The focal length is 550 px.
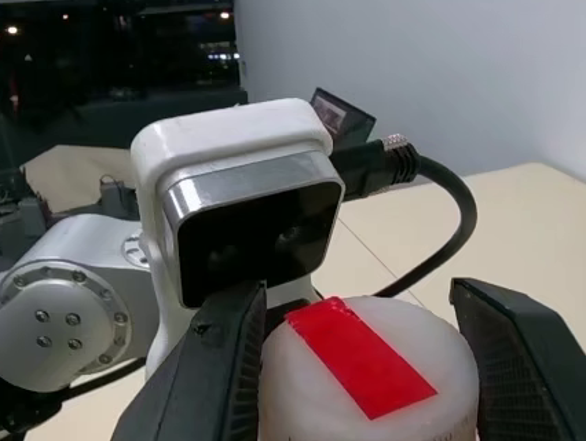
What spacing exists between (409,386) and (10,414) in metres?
0.215

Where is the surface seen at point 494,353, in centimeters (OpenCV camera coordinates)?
(3.1, 2.1, 8.3)

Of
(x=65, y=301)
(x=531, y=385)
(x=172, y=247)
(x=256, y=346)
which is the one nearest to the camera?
(x=531, y=385)

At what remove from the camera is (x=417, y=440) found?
0.076 metres

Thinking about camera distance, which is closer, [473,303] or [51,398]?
[473,303]

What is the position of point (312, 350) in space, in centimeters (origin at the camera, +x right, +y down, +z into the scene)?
(0.3, 2.2, 9.1)

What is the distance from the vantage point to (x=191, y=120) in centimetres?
12.3

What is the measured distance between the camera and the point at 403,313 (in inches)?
3.83

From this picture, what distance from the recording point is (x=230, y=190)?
114 mm

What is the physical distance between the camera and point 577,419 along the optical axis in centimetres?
6.0

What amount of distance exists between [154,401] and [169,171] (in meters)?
0.059

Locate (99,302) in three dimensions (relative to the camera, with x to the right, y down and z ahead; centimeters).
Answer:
(-7.4, 3.2, 20.9)

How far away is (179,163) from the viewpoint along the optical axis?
0.115m

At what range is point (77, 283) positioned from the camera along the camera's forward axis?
0.208 meters

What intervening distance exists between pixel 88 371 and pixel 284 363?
16.5 cm

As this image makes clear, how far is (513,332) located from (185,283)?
0.248ft

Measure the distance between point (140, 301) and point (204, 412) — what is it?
0.517 feet

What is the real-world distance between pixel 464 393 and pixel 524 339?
0.015 m

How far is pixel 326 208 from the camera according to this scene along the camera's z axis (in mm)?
128

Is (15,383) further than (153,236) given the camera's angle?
Yes

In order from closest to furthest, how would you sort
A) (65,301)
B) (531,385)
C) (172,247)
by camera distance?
1. (531,385)
2. (172,247)
3. (65,301)

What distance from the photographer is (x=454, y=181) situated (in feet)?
0.554

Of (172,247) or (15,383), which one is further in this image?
(15,383)
